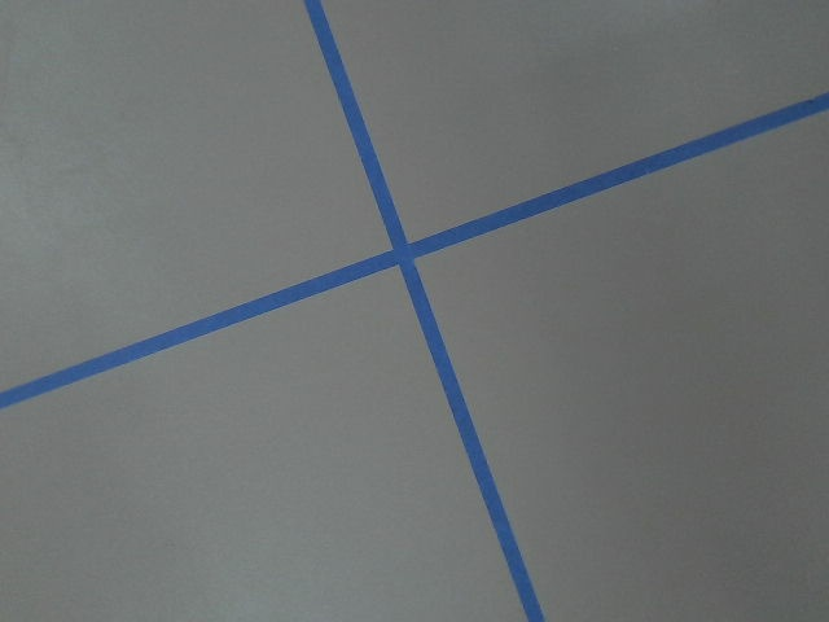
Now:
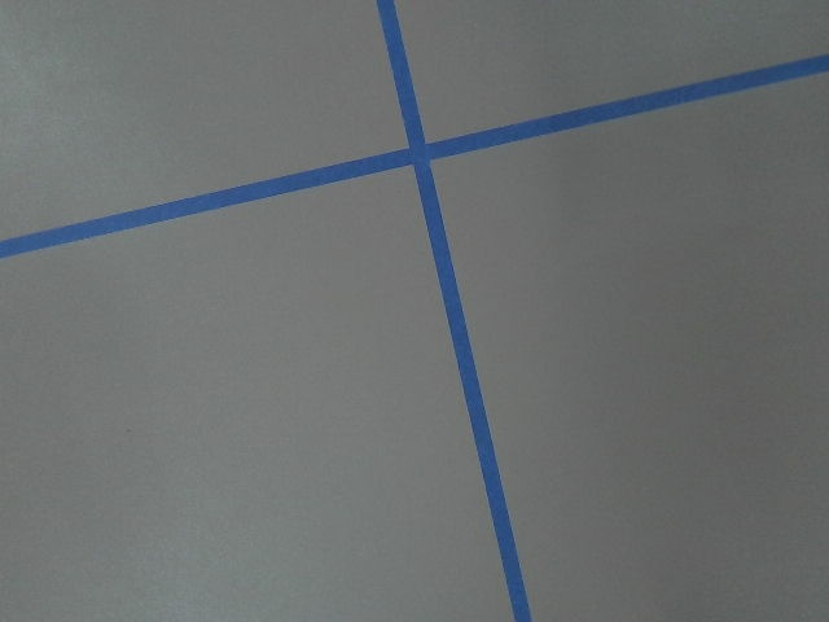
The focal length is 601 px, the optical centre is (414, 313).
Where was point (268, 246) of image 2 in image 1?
[274, 357]
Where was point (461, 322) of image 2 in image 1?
[462, 406]
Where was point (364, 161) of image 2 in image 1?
[353, 267]
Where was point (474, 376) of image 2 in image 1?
[481, 457]
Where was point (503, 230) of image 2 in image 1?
[491, 315]
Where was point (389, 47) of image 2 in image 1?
[363, 159]
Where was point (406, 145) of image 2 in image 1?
[389, 248]
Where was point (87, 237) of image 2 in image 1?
[108, 368]
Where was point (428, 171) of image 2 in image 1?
[412, 269]
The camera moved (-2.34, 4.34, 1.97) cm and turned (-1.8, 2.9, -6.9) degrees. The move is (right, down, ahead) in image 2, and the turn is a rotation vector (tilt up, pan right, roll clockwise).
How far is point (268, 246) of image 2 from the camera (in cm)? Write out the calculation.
Same point in image 1: (274, 357)
Lens distortion: small
Corrected for the turn = (274, 357) rotated by (1.8, -2.9, 6.9) degrees = (239, 319)
Parallax in y = 319 - 246 = 73 px
Pixels from centre = 319 - 313 = 6 px
Depth = (focal length · move down - pixels from centre · move ahead) / parallax = (601 · 4.34 - 6 · 1.97) / 73 = (2608.34 - 11.82) / 73 = 2596.52 / 73 = 35.6 cm
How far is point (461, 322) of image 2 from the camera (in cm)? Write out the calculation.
Same point in image 1: (462, 406)
Lens distortion: small
Corrected for the turn = (462, 406) rotated by (1.8, -2.9, 6.9) degrees = (421, 390)
Parallax in y = 390 - 322 = 68 px
Pixels from centre = 390 - 313 = 77 px
Depth = (focal length · move down - pixels from centre · move ahead) / parallax = (601 · 4.34 - 77 · 1.97) / 68 = (2608.34 - 151.69) / 68 = 2456.65 / 68 = 36.1 cm
